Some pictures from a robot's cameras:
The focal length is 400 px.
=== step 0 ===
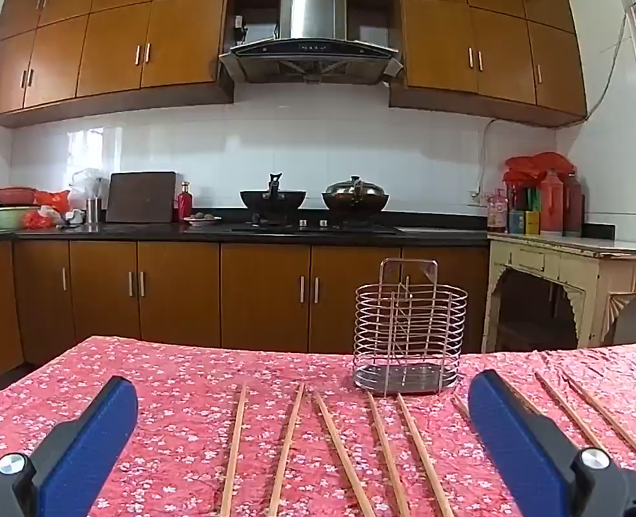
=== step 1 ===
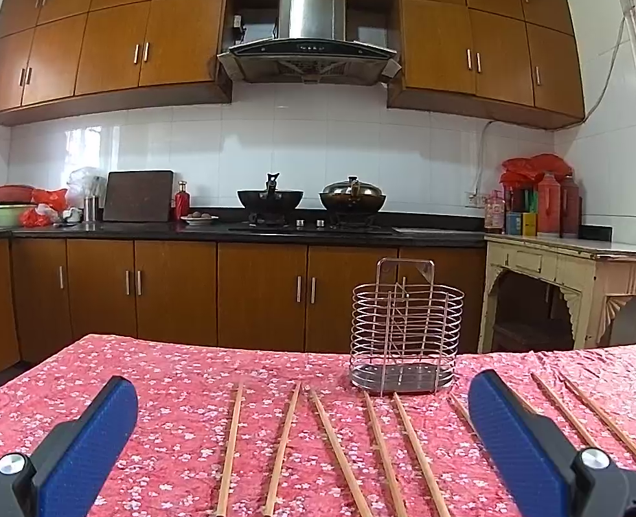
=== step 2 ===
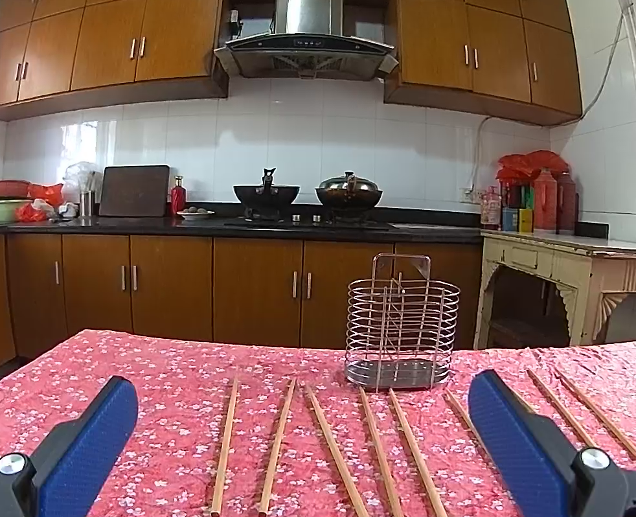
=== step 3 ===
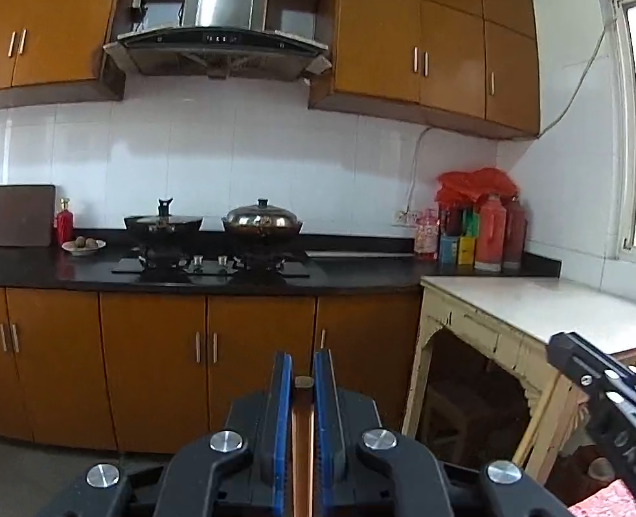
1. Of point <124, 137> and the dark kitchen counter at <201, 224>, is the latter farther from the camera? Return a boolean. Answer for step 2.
False
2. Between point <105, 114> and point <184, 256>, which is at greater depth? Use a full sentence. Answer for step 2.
Of point <105, 114> and point <184, 256>, the one farther from the camera is point <105, 114>.
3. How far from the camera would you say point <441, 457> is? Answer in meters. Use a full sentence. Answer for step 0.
The estimated depth of point <441, 457> from the camera is 0.35 meters.
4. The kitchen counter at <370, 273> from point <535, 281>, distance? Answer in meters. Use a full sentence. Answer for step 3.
The estimated distance from point <535, 281> to the kitchen counter at <370, 273> is 0.71 meters.
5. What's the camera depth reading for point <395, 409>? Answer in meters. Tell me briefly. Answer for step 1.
From the lens, point <395, 409> is about 0.46 meters away.
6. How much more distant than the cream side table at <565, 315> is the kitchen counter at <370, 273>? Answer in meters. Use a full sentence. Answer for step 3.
The depth of the kitchen counter at <370, 273> exceeds that of the cream side table at <565, 315> by 0.60 meters.
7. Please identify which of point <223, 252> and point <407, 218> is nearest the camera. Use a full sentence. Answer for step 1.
Comparing how far point <223, 252> and point <407, 218> are from the camera, the nearer is point <223, 252>.
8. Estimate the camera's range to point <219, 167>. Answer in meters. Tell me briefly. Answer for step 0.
In camera coordinates, point <219, 167> has a depth of 2.16 meters.
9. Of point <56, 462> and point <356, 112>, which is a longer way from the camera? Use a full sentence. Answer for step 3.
Of the two, point <56, 462> and point <356, 112>, the farther is point <356, 112>.
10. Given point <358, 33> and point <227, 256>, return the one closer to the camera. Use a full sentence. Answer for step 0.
Checking point <358, 33> against point <227, 256>, the one with less depth is point <227, 256>.
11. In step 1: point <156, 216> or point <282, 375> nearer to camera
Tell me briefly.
Depth-wise, of point <156, 216> and point <282, 375>, the nearer is point <282, 375>.
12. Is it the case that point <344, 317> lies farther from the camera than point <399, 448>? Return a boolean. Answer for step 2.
True
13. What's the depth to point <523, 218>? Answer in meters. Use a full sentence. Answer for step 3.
Relative to the camera, point <523, 218> sits at a depth of 1.83 meters.
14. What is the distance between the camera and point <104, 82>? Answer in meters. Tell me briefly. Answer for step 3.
Looking through the camera, point <104, 82> is about 1.30 meters away.
